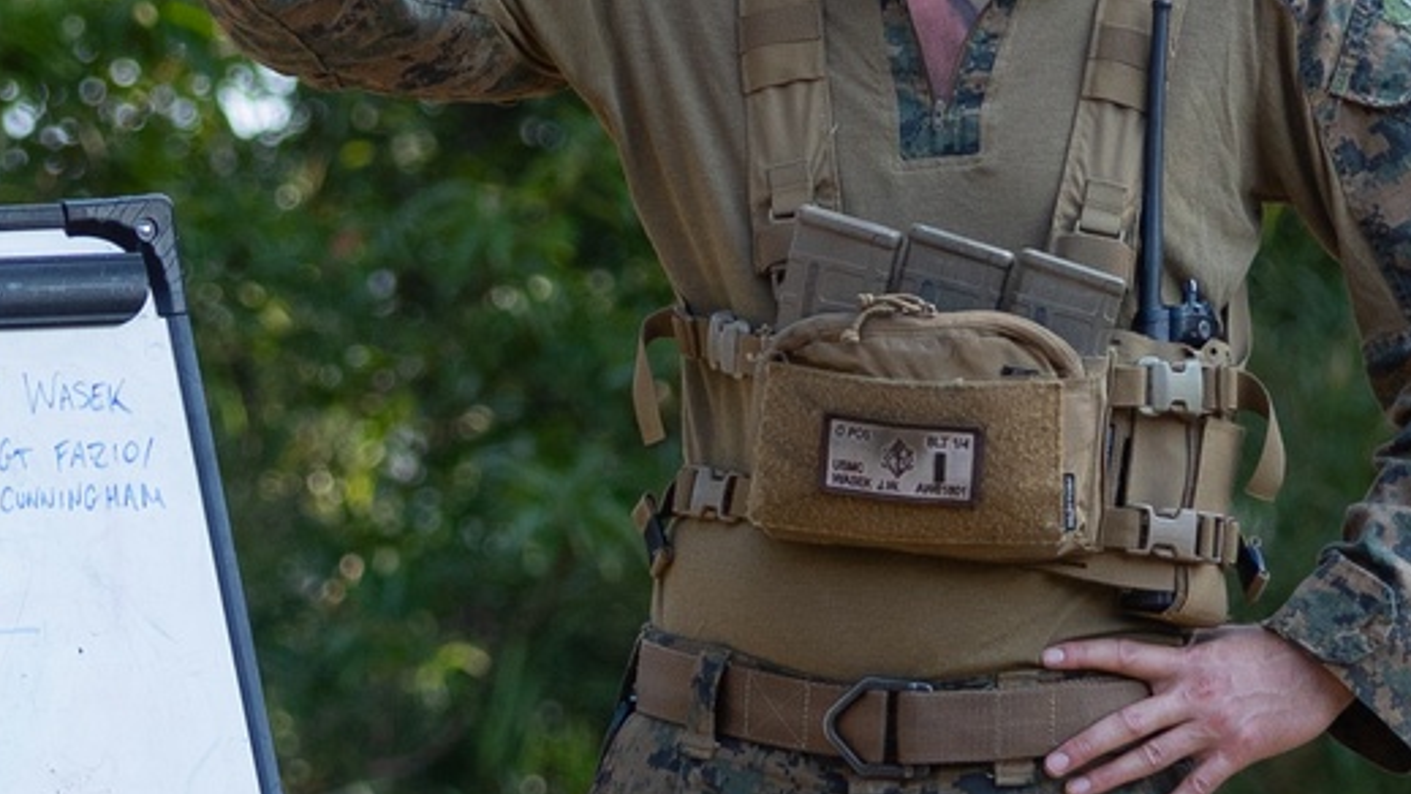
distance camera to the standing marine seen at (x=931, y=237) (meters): 3.72
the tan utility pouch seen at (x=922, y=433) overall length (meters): 0.21
